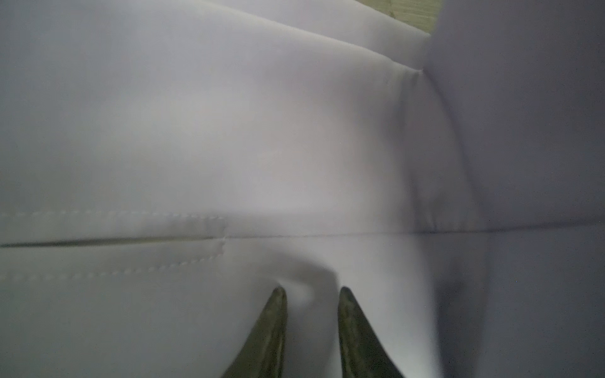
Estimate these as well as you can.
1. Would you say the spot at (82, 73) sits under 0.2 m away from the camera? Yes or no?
yes
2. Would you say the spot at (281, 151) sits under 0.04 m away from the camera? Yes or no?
no
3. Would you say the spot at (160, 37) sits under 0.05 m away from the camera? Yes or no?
no
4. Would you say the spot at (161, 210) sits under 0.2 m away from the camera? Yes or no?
yes
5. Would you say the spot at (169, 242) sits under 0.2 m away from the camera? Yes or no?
yes
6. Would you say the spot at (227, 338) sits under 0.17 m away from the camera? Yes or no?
yes
